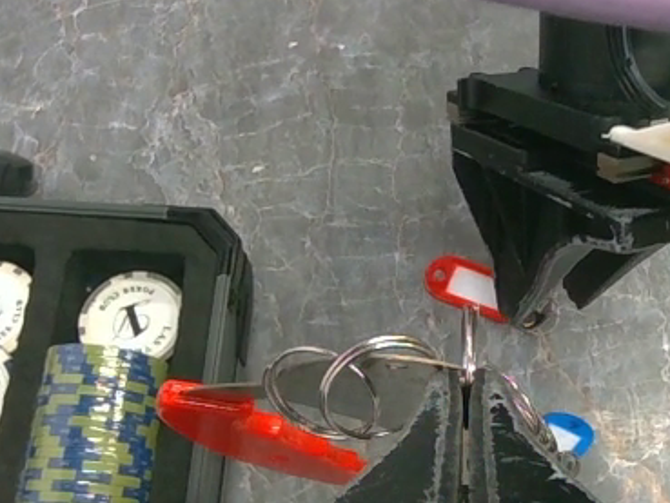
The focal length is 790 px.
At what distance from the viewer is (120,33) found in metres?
0.414

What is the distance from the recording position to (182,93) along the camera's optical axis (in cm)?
39.7

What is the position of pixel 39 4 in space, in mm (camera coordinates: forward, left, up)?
(425, 142, 121)

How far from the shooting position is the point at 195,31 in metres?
0.413

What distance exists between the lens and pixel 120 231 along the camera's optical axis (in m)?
0.300

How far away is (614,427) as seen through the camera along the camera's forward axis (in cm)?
31.2

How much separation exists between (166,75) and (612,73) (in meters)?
0.246

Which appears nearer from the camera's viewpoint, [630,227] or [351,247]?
[630,227]

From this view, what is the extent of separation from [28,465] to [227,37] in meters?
0.235

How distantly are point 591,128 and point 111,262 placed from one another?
0.601 feet

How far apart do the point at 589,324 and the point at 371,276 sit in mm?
98

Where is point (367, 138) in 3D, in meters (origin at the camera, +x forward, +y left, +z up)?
(0.381, -0.017, 0.053)

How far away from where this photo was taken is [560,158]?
0.235 metres

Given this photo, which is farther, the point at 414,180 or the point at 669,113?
the point at 414,180

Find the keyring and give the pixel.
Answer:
(331,384)

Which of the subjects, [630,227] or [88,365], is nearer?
[630,227]

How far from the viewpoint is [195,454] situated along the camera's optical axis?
0.265 metres

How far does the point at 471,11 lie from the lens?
412 mm
